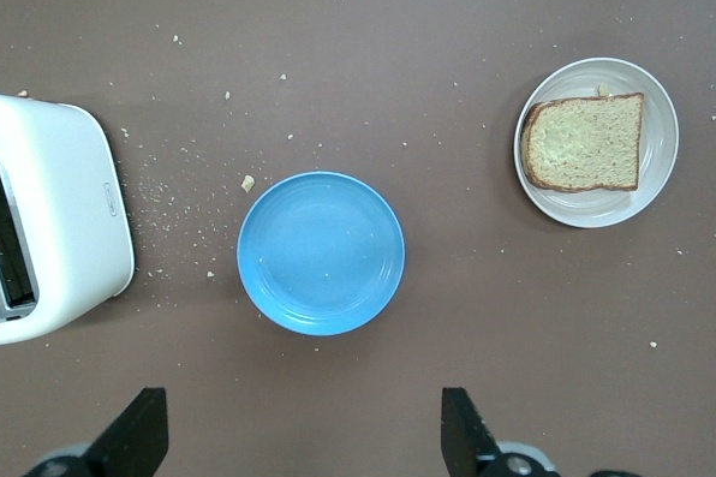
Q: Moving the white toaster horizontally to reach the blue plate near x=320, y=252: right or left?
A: Right.
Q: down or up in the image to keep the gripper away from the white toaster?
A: Down.
